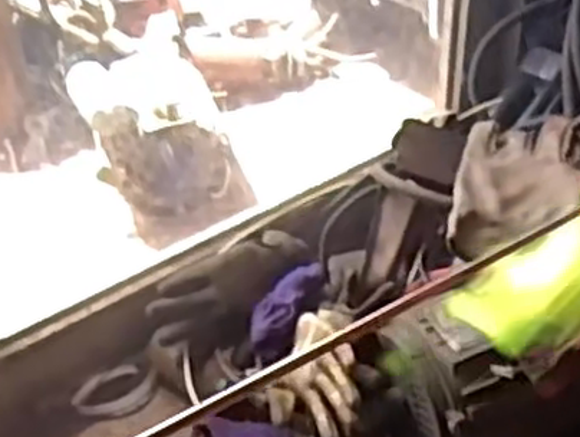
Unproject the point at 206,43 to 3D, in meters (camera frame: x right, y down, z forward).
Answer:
(-0.130, -0.270, 1.502)

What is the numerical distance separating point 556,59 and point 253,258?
428mm

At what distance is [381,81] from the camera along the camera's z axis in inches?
60.36

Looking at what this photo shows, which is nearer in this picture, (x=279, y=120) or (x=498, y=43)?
(x=498, y=43)

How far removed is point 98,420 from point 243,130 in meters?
0.54

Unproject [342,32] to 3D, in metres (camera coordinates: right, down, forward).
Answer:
(0.086, -0.304, 1.590)

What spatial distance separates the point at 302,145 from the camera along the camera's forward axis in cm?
147.0

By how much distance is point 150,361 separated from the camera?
1.11 m

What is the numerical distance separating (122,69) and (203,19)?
431mm

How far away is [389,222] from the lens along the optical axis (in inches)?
39.92

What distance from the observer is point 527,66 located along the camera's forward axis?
118.3 cm

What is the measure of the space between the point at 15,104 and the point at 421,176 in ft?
2.40

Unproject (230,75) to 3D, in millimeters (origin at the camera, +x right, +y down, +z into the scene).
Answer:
(-90, -215, 1461)

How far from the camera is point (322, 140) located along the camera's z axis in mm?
1471

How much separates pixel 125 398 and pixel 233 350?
0.14 meters

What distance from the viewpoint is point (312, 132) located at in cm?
148.3

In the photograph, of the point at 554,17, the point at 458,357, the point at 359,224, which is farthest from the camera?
the point at 554,17

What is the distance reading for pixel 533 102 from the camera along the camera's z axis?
3.847ft

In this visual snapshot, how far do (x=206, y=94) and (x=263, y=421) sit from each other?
497 mm

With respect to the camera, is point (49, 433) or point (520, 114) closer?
point (49, 433)

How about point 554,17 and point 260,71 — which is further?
point 260,71

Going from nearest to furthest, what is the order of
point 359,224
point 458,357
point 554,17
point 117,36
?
point 458,357
point 359,224
point 554,17
point 117,36

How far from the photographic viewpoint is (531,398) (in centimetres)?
92.1
